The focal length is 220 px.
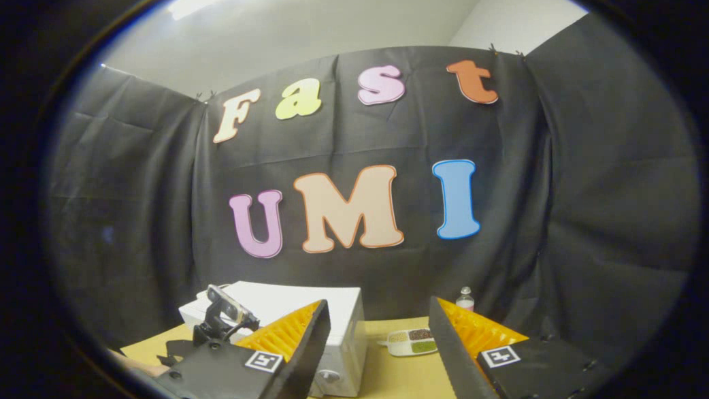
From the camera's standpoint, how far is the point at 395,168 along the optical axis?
75.2 centimetres

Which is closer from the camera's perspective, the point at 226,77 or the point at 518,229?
the point at 518,229

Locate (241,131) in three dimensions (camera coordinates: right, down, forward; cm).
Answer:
(-53.0, -35.6, 87.1)

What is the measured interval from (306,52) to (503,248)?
1.491 meters

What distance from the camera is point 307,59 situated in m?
0.978

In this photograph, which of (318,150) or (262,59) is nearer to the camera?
(318,150)

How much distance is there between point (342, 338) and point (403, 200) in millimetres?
547

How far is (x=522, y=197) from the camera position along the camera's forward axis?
63.6cm

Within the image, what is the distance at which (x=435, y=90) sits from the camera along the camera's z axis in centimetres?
73.5

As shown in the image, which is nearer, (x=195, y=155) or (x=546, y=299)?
(x=546, y=299)

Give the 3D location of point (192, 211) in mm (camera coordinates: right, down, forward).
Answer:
(-828, 54, 881)

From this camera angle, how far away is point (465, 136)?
70.5 cm

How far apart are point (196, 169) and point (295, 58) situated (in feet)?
2.874

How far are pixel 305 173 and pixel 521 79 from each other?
1.063 metres

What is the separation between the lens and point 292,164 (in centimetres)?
82.4

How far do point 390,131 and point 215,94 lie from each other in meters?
1.108

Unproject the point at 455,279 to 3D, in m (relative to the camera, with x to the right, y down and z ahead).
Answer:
(0.367, 0.334, 0.692)

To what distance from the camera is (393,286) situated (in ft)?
2.400

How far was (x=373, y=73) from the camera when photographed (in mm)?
795

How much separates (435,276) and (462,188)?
0.374m

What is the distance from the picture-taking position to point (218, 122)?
0.905 m
